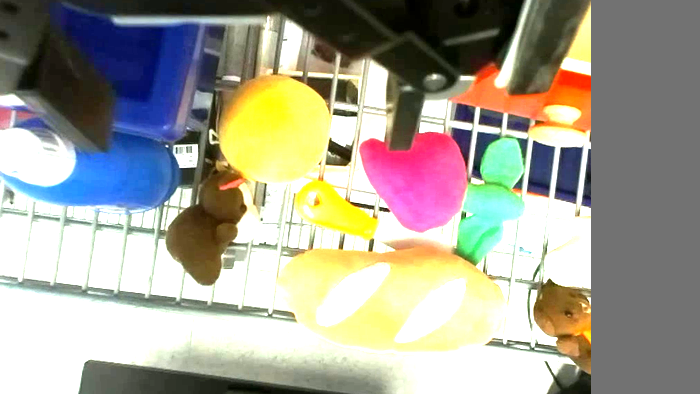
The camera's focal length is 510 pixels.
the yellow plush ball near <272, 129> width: 0.066 metres
